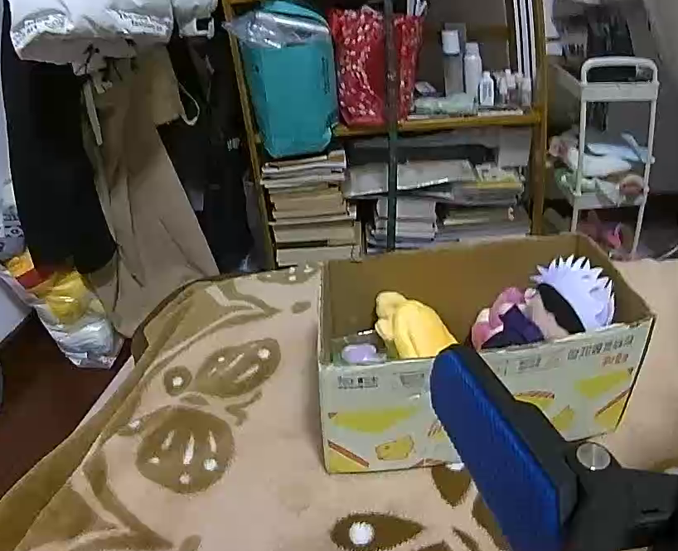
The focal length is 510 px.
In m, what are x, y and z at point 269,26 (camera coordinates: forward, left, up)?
(0.935, 0.124, 0.497)

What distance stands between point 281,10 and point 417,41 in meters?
0.30

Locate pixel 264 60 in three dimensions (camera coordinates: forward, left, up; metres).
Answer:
(0.946, 0.137, 0.427)

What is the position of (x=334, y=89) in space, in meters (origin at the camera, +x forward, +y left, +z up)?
(1.046, 0.000, 0.395)

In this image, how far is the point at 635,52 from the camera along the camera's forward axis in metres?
1.18

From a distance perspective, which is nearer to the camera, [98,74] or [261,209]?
[98,74]

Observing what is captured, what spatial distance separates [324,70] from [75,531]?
0.94 m

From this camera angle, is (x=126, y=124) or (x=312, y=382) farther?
(x=126, y=124)

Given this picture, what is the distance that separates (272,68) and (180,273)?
52.8 cm

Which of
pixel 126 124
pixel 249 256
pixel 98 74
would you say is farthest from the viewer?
pixel 249 256

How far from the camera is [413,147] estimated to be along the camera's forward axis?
117.1 centimetres

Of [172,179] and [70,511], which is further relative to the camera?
[172,179]

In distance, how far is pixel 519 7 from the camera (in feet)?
3.63

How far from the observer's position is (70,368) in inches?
45.77

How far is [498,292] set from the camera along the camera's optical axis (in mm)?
456

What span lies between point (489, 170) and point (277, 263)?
22.56 inches

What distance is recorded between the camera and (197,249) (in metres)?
1.15

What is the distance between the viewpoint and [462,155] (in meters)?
1.20

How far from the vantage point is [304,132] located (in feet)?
3.48

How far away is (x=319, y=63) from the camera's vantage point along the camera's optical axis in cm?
97.9

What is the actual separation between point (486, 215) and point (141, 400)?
97.5 centimetres

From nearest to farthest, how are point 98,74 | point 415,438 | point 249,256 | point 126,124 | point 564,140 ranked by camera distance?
point 415,438 → point 98,74 → point 126,124 → point 564,140 → point 249,256

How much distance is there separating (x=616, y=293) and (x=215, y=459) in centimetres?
35.3
